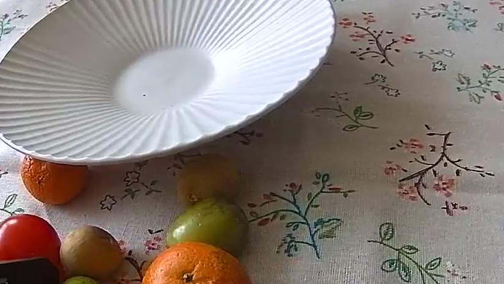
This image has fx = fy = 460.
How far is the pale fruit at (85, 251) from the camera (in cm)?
20.1
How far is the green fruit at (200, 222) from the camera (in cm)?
19.3
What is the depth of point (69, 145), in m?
0.214
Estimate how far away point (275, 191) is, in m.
0.213
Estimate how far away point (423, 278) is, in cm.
16.9
